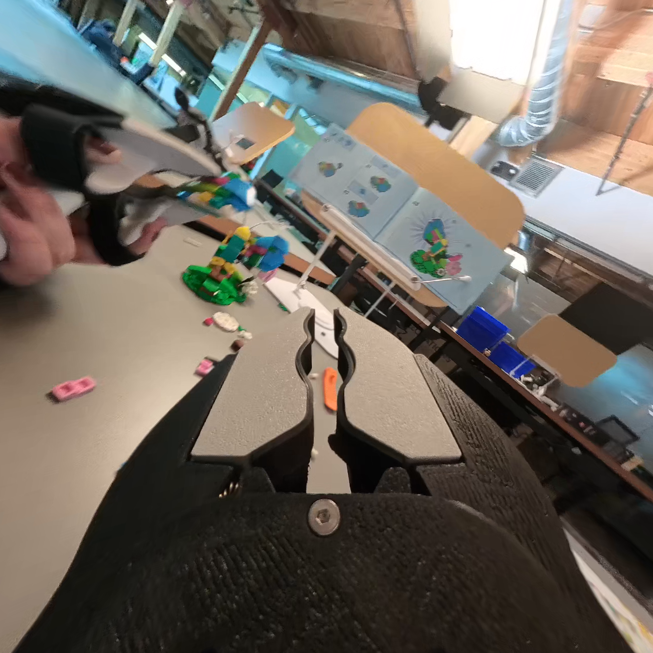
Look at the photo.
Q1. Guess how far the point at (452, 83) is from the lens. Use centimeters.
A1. About 66.6 centimeters from the camera.

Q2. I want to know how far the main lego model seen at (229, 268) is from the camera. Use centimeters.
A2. About 33.3 centimeters from the camera.

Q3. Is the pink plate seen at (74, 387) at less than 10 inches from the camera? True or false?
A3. True.

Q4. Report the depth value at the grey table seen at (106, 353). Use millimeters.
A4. Approximately 180 millimeters.

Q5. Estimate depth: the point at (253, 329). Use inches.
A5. Roughly 13.2 inches.

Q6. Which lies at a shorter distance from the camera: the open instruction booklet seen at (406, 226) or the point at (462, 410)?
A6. The closer one is the point at (462, 410).

